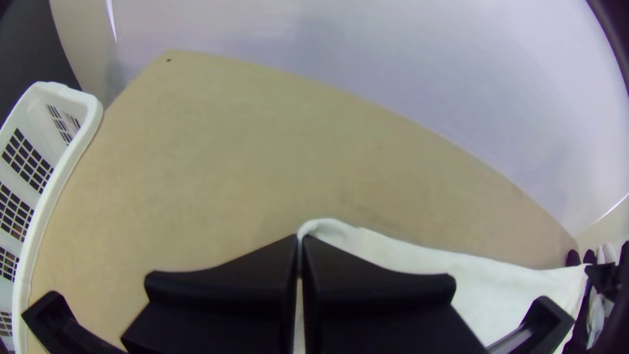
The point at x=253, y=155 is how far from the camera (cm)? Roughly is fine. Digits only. 19
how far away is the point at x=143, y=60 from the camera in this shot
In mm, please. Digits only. 413
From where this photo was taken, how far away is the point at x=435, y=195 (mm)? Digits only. 201
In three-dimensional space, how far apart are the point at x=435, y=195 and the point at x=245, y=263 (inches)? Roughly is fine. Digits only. 8
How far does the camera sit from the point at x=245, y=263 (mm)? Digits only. 62
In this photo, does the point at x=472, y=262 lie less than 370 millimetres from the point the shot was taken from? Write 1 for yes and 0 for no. 1
